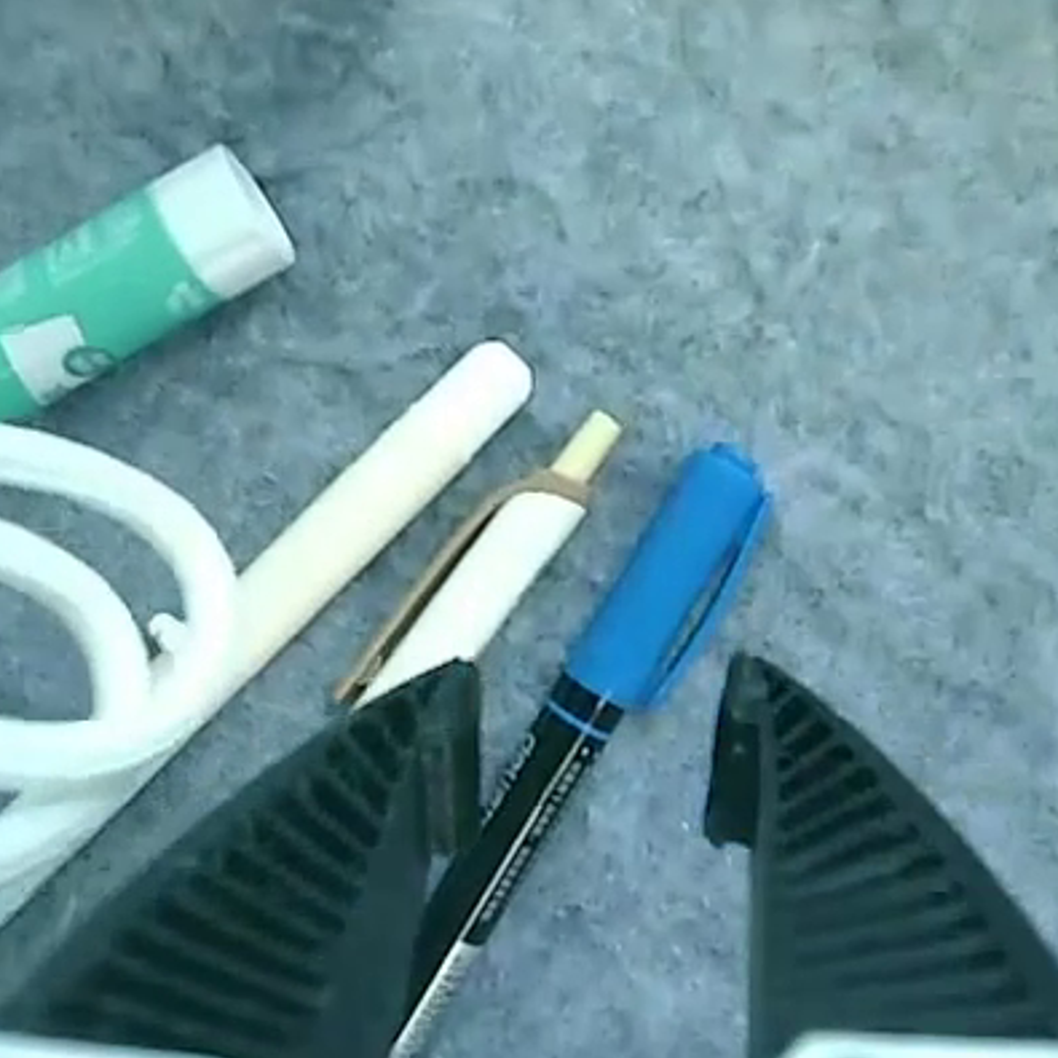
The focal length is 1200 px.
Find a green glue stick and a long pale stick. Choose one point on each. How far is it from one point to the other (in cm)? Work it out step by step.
Green glue stick: at (57, 314), depth ≈ 16.8 cm
Long pale stick: at (341, 529), depth ≈ 17.5 cm
Offset across the image ≈ 4.9 cm
Depth offset = 17.5 - 16.8 = 0.7 cm
Total distance = sqrt(offset across the image^2 + depth offset^2) = sqrt(4.9^2 + 0.7^2) = 4.9 cm
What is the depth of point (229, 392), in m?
0.185
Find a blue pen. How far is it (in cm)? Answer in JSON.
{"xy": [657, 582], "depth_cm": 17.2}
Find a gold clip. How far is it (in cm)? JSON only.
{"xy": [443, 574], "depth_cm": 17.9}
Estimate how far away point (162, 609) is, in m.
0.184
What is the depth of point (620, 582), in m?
0.174
